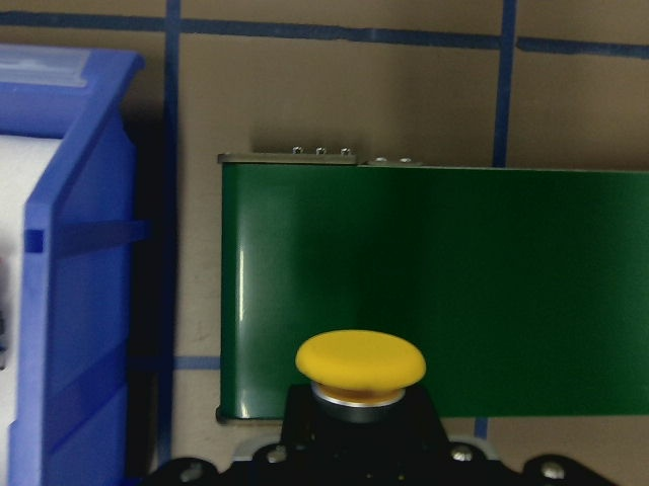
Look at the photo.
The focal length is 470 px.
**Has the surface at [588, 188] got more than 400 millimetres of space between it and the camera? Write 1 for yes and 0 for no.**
0

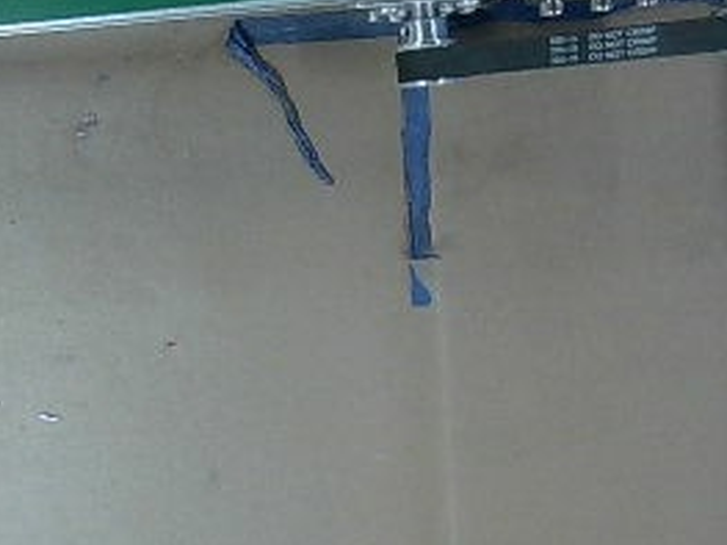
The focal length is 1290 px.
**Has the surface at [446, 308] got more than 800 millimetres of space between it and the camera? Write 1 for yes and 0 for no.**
0

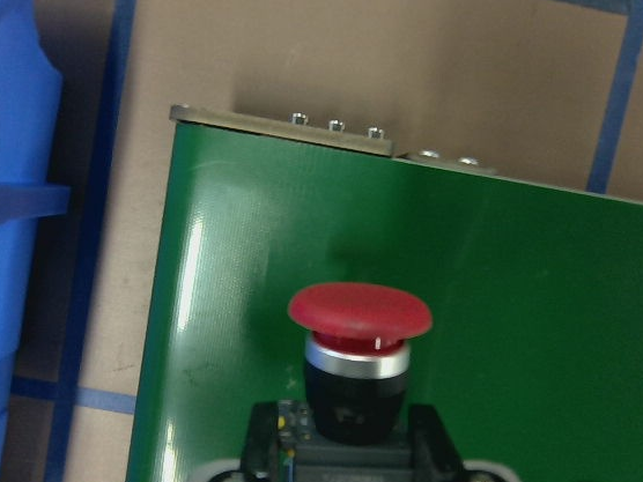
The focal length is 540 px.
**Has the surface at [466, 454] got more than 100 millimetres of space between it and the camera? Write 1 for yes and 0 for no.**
1

